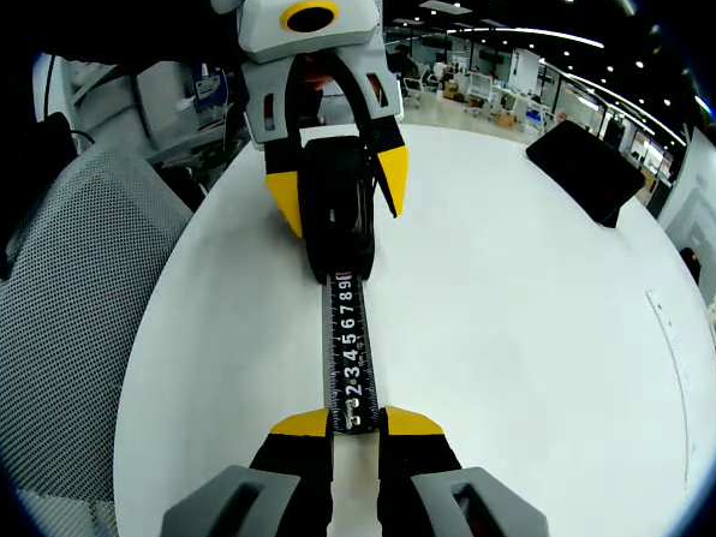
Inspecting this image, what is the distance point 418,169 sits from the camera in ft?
1.008

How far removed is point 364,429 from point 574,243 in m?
0.292

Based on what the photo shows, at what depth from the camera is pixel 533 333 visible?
14.9cm

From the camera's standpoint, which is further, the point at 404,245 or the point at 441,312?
the point at 404,245

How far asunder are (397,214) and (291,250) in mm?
93

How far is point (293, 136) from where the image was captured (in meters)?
0.147

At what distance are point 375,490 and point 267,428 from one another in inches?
2.68

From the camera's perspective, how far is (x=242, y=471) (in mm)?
47

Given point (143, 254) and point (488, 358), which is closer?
point (488, 358)

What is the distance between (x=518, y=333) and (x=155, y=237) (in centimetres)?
36.4

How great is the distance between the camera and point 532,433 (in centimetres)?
10.3

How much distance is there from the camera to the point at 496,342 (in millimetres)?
147

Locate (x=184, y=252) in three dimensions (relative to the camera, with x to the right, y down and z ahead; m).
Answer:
(-0.174, -0.018, 0.213)

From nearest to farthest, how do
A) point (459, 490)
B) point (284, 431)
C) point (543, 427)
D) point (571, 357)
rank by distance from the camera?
point (459, 490), point (284, 431), point (543, 427), point (571, 357)

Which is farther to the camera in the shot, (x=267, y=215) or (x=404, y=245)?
(x=267, y=215)

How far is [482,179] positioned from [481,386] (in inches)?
10.60

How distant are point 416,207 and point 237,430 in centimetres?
24.1

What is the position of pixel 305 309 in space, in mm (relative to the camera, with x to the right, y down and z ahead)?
(-35, 27, 168)

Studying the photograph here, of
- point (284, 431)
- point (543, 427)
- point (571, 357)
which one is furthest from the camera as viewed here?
point (571, 357)

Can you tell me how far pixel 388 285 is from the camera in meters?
0.181

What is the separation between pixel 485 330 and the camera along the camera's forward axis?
6.03 inches

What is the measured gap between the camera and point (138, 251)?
0.197m

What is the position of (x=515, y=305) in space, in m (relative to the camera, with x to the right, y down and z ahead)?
(0.120, 0.027, 0.165)
